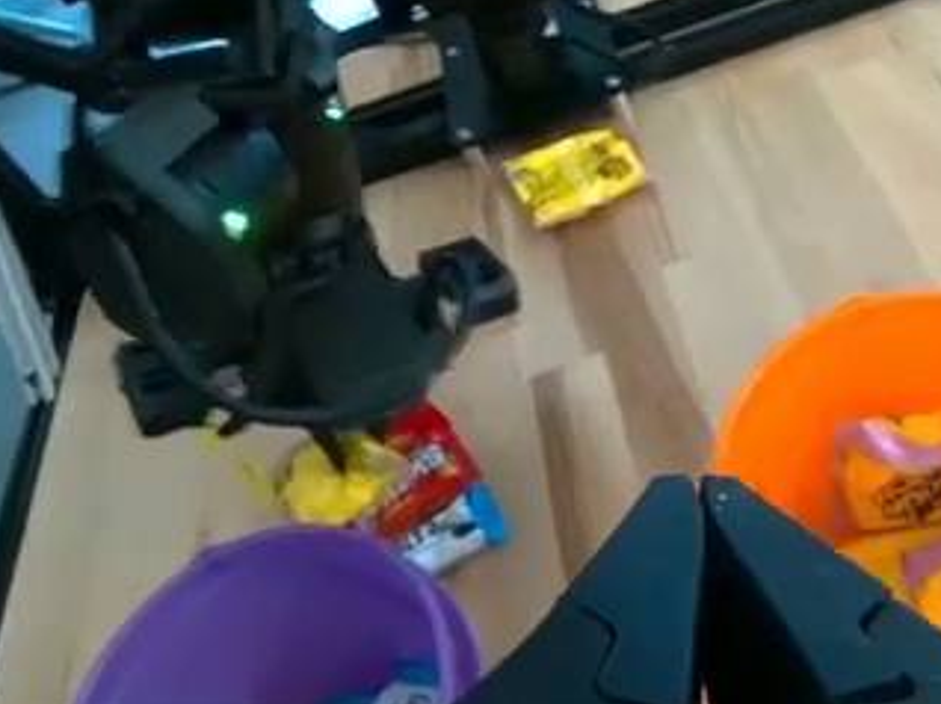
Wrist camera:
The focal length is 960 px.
### Is the yellow candy packet @ (581, 173) too wide for a 3 cm grip? Format: JSON
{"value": true}

### In the picture, would the orange cup @ (904, 353) be moved right or left to get to the yellow candy packet @ (581, 173)? Format: JSON
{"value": "left"}

### The yellow candy packet @ (581, 173) is where the orange cup @ (904, 353) needs to go. Does it have to move closer to the camera or farther from the camera? Format: JSON
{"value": "farther"}

